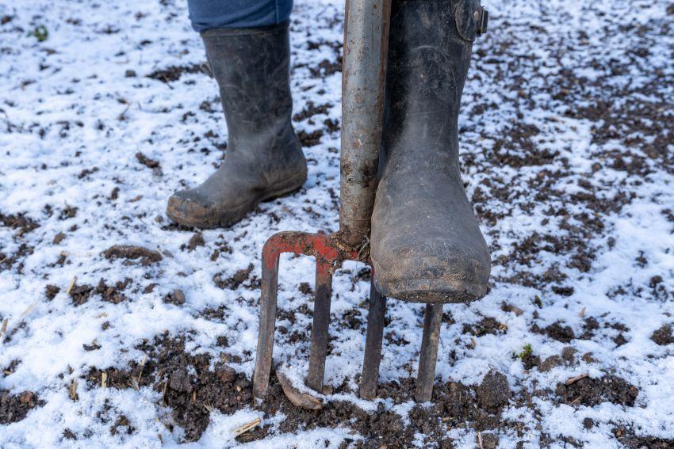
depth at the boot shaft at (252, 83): 1095 mm.
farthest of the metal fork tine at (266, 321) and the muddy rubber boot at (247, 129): The muddy rubber boot.
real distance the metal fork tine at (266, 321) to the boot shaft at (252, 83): 370 mm.
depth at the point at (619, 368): 926 mm.
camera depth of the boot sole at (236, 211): 1157 mm.
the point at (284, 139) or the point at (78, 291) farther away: The point at (284, 139).
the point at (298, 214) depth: 1191 mm.
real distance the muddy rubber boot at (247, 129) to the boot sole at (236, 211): 124 mm.
